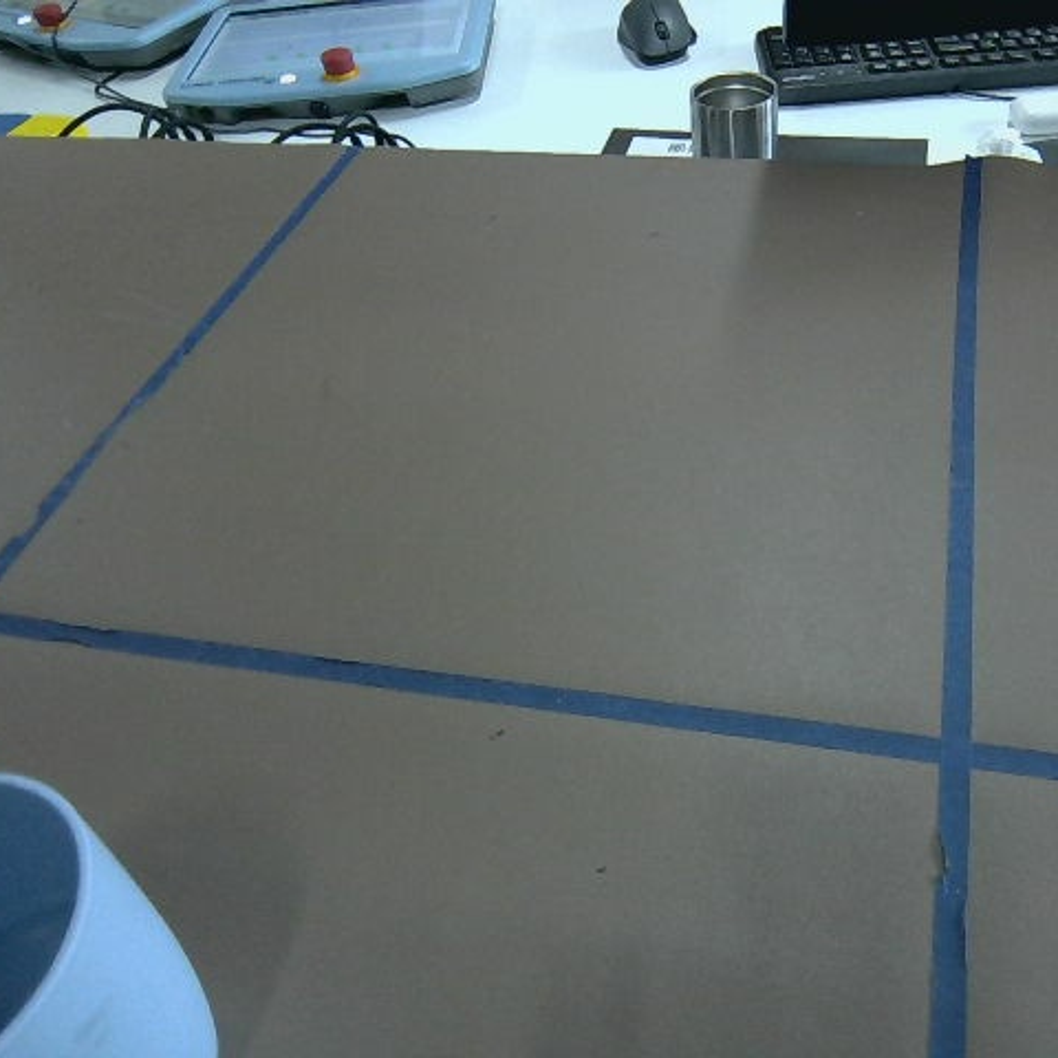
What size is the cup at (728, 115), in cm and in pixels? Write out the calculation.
Real size ≈ 5.2 cm
Edges: (693, 115), (774, 115)
Size in pixels = 774 − 693 = 81 px
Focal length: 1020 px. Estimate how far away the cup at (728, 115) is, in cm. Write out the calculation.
Distance = focal length × real size / size in pixels = 1020 × 5.2 / 81 = 65.5 cm
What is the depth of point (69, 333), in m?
0.554
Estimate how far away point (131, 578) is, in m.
0.428
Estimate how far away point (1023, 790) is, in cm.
33.7
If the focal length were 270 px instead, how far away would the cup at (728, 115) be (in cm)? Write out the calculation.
Distance = focal length × real size / size in pixels = 270 × 5.2 / 81 = 17.3 cm
